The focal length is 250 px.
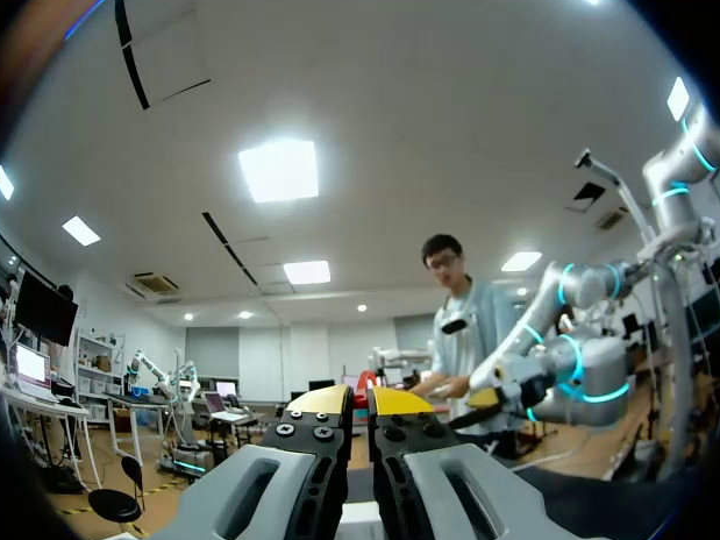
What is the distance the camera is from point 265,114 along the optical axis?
4.372ft

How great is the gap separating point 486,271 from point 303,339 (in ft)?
12.65

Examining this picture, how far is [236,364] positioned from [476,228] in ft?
17.06

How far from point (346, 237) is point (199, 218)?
5.372ft

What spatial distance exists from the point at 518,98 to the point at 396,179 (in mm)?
1309

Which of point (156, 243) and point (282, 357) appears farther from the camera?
point (282, 357)

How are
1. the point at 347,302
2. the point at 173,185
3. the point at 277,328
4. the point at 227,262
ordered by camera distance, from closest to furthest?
the point at 173,185 → the point at 227,262 → the point at 347,302 → the point at 277,328

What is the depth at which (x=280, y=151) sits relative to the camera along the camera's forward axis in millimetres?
1589

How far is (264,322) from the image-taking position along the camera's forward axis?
4.82 m

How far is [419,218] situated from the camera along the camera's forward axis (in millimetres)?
2597

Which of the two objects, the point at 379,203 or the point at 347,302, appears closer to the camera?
the point at 379,203

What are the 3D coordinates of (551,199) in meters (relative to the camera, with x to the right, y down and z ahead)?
(2.379, -0.912, 2.296)

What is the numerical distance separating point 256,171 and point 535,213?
126.03 inches

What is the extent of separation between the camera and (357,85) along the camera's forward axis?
4.103 feet

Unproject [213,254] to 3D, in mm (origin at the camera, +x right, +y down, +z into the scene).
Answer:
(-1813, -211, 2668)

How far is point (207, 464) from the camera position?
1465 millimetres

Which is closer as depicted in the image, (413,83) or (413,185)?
(413,83)

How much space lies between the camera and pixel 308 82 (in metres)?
1.18

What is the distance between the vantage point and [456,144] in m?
1.72

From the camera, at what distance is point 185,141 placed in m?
1.30

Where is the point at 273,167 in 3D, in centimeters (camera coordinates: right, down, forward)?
(-66.1, -79.6, 170.1)

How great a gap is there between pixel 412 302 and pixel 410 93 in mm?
3926

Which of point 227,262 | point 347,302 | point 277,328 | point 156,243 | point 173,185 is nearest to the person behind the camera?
point 173,185
